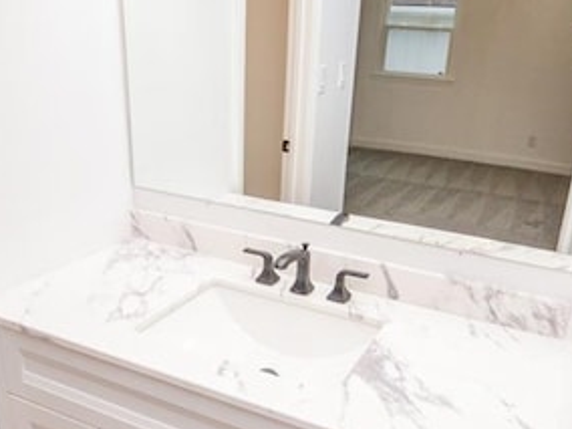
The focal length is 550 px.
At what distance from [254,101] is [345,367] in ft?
2.61

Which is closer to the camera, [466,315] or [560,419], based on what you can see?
[560,419]

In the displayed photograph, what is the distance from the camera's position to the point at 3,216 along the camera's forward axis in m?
1.27

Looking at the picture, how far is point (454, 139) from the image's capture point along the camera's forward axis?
1316 mm

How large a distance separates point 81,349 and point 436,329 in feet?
2.43

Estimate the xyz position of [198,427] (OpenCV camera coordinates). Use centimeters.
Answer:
(-16, 41, 102)

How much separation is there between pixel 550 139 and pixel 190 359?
891 mm

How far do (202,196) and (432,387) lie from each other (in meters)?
0.89

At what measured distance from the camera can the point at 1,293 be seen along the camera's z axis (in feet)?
4.19

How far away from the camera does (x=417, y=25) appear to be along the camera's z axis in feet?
4.36

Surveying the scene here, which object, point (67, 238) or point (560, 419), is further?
point (67, 238)

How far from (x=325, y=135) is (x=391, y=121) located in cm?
19

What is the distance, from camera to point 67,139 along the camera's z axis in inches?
56.1

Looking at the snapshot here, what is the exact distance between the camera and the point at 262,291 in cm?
138

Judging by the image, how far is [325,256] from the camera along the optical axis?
1399 mm

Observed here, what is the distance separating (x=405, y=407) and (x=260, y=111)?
0.96m

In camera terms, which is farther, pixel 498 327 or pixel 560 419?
pixel 498 327

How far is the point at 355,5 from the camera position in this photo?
138 centimetres

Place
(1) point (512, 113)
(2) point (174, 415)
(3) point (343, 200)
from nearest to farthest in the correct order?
(2) point (174, 415)
(1) point (512, 113)
(3) point (343, 200)

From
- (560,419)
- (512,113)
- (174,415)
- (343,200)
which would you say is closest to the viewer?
(560,419)

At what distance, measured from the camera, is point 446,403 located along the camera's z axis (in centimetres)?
92

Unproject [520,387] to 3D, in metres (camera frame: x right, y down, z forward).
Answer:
(0.43, 0.32, 0.97)

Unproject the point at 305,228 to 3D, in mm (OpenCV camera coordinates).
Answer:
(54, 42, 1447)
